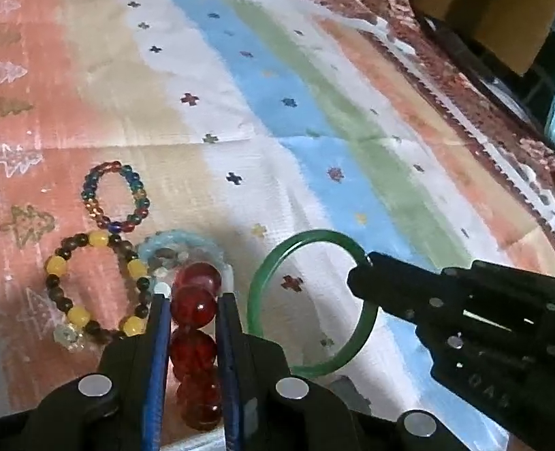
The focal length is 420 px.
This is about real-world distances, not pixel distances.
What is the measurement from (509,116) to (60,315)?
119.8cm

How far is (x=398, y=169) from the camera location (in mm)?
566

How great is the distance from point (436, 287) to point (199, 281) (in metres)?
0.123

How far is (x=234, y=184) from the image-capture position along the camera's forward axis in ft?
1.276

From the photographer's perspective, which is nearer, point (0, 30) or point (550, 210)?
point (0, 30)

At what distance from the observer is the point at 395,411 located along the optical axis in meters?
0.312

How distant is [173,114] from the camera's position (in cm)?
41.3

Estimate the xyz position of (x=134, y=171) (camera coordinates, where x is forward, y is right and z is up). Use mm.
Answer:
(342, -122, 47)

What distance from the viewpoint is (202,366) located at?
0.116 metres

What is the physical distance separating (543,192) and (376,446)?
37.90 inches

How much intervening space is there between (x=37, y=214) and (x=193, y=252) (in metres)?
0.123

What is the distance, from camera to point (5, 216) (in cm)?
25.4

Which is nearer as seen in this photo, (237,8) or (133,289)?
(133,289)

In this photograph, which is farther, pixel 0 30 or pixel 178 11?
pixel 178 11

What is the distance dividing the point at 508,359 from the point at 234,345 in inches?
4.78

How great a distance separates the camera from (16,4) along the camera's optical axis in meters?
0.408

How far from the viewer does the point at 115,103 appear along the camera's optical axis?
38.3cm

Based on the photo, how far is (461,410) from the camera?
347 mm

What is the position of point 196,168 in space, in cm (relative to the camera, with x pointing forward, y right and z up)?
(37.9, -7.4, 5.3)

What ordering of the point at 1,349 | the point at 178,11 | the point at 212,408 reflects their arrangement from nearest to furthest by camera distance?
the point at 212,408 < the point at 1,349 < the point at 178,11

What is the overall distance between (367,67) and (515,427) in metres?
0.782

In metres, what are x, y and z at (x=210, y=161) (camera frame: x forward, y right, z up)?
(0.394, -0.064, 0.062)

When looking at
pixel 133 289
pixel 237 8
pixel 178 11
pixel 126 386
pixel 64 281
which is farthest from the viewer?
pixel 237 8
